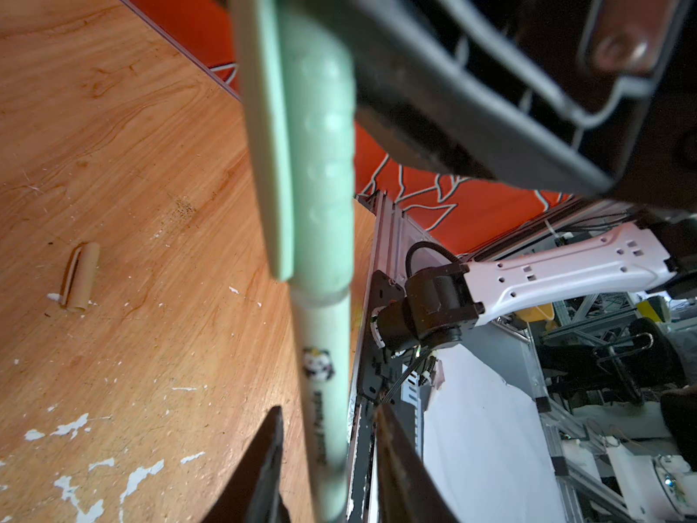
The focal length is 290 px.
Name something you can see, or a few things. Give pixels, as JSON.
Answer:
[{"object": "pale cap", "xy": [323, 135]}]

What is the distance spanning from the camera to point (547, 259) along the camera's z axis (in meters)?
0.35

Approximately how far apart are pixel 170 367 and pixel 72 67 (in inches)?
13.42

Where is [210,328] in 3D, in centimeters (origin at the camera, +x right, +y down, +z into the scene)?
(-14.1, 6.3, 29.2)

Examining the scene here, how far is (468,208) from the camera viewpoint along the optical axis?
660 millimetres

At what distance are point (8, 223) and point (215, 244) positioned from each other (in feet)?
0.55

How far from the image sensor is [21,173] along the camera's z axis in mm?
238

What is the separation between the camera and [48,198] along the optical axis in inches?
9.59

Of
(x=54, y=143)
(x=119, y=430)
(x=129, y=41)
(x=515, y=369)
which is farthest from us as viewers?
(x=515, y=369)

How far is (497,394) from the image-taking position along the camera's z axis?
59.4 centimetres

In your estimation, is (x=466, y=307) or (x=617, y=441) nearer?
(x=466, y=307)

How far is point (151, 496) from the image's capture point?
0.21 meters

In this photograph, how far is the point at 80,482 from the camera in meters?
0.19

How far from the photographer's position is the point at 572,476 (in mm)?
614

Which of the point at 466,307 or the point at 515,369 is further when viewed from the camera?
the point at 515,369

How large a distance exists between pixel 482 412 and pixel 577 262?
30.9 cm

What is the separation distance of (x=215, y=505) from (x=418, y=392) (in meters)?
0.43

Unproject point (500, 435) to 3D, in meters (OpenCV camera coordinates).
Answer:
(0.260, 0.280, 0.542)
